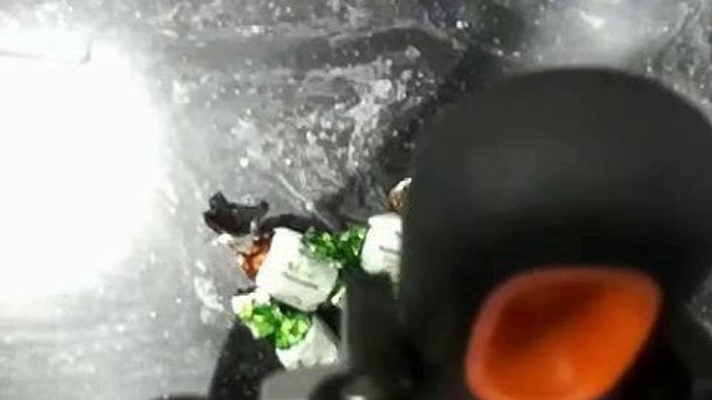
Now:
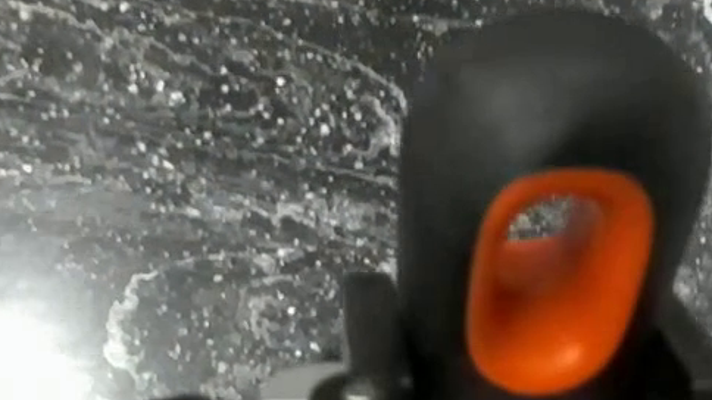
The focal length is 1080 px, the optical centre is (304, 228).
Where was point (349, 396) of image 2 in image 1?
on the gripper
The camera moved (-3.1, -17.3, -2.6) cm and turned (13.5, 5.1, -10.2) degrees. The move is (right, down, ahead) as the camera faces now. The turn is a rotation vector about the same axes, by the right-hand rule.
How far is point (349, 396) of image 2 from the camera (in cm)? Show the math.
In image 1: it moves with the camera, so can't triangulate
Depth ≈ 12.6 cm
